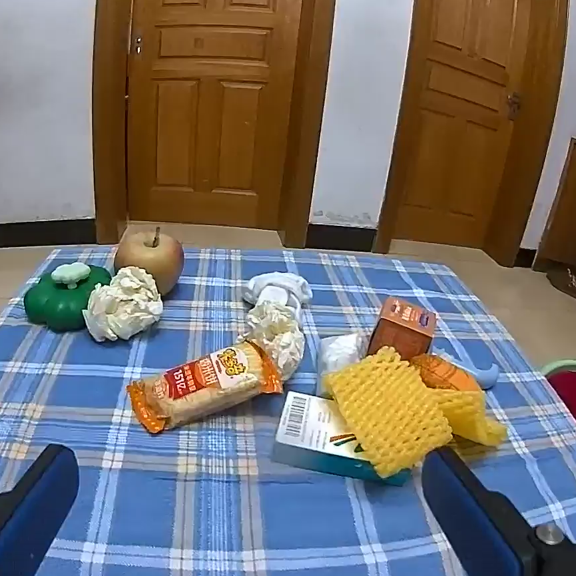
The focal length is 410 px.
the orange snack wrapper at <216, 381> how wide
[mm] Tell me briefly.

Best guess: 39 millimetres.

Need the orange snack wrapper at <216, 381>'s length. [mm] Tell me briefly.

around 103 millimetres

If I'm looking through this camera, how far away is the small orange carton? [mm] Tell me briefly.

About 316 millimetres from the camera.

